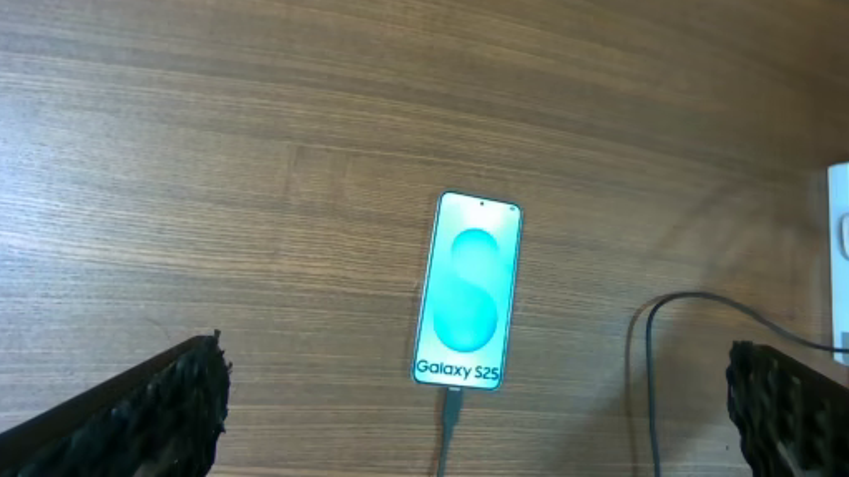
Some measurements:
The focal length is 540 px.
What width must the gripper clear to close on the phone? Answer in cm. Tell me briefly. That'd be about 7.1cm.
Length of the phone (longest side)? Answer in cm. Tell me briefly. Looks like 14.4cm.
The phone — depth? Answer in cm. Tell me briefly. 42.2cm from the camera.
